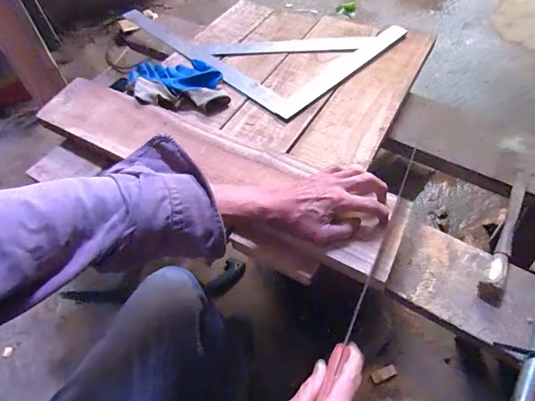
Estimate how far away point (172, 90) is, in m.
0.692
